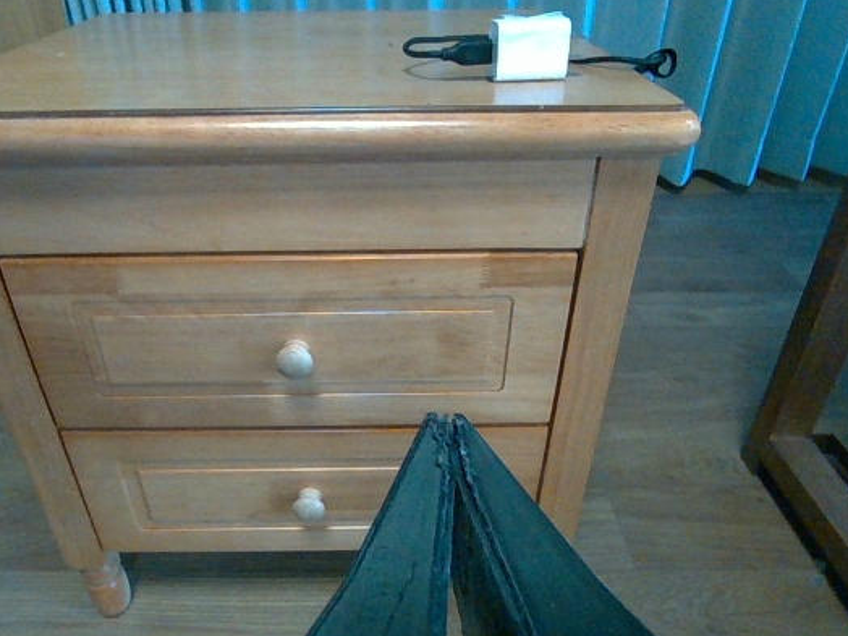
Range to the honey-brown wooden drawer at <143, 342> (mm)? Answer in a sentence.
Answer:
From the lens, the honey-brown wooden drawer at <143, 342> is about 442 millimetres away.
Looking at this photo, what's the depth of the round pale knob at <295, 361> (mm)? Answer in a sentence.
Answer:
The range from the camera to the round pale knob at <295, 361> is 430 millimetres.
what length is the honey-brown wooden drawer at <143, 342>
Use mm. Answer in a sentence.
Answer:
The maximum extent of the honey-brown wooden drawer at <143, 342> is roughly 369 millimetres.
